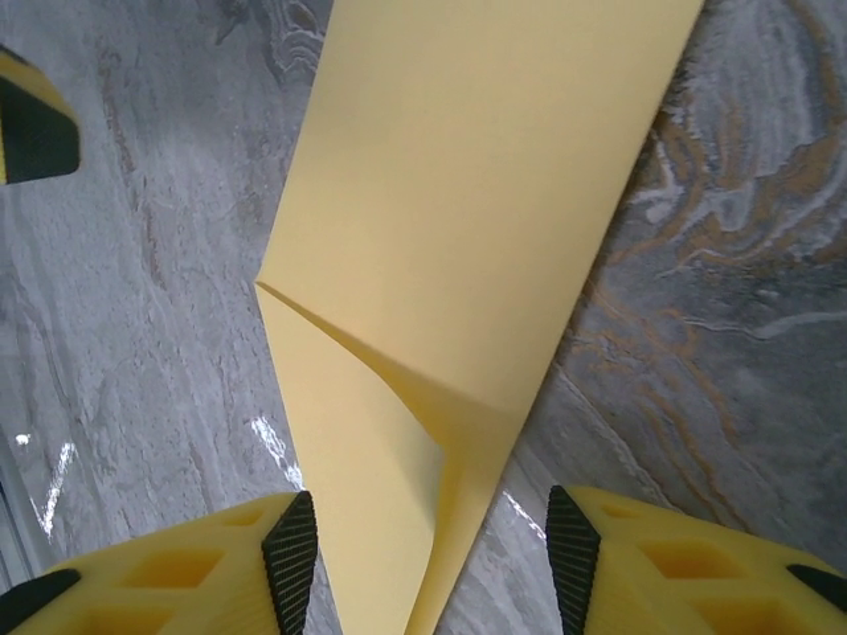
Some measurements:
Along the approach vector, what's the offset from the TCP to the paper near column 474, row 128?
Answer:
~5.5 centimeters
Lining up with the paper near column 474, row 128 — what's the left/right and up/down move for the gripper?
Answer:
Right 1.0 centimeters, then up 6.1 centimeters
